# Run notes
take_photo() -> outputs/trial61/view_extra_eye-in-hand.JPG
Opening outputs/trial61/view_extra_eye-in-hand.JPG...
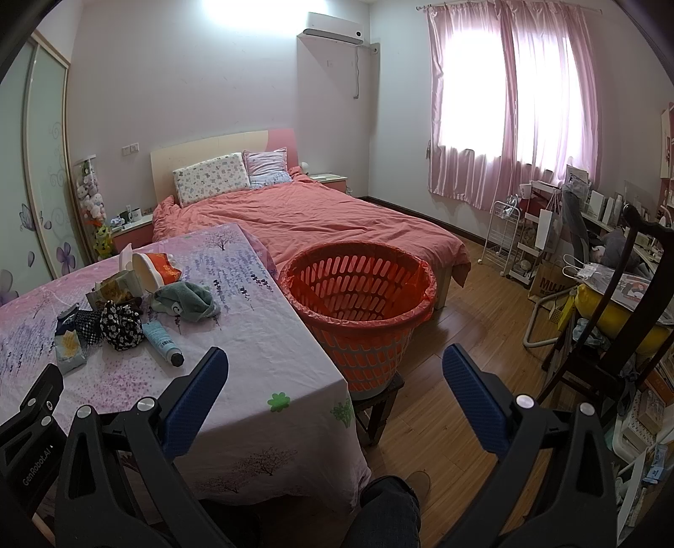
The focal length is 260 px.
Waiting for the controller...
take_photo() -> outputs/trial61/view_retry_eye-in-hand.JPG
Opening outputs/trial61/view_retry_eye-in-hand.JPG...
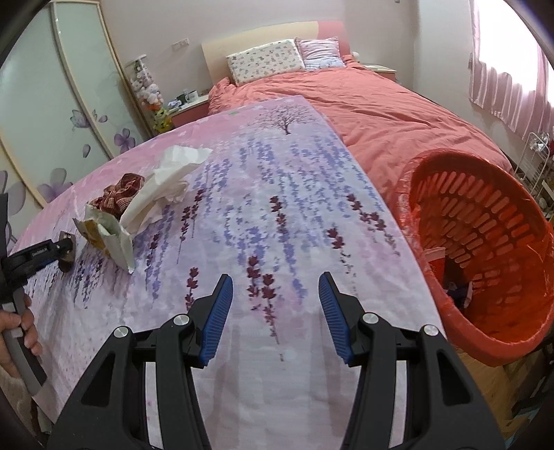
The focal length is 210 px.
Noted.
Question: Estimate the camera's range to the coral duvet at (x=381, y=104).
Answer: 92 centimetres or so.

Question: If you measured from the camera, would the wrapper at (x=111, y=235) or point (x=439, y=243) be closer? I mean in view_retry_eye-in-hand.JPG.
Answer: Should be the wrapper at (x=111, y=235).

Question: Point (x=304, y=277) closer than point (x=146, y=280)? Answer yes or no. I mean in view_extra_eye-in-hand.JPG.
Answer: no

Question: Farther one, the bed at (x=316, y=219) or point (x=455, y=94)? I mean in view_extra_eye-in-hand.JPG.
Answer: My answer is point (x=455, y=94).

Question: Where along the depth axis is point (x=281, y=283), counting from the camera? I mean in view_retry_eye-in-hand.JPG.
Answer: Around 14 centimetres.

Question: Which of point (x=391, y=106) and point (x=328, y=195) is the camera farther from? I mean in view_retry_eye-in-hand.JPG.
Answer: Point (x=391, y=106).

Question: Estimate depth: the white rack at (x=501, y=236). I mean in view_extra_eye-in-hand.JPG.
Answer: Approximately 205 centimetres.

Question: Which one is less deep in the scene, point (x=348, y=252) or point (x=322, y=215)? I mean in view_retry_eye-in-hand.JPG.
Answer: Looks like point (x=348, y=252).

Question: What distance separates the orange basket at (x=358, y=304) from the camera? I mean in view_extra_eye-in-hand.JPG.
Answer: Looks like 63 centimetres.

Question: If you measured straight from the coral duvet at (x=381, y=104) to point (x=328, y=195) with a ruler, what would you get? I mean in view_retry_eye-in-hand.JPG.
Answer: Best guess: 110 centimetres.

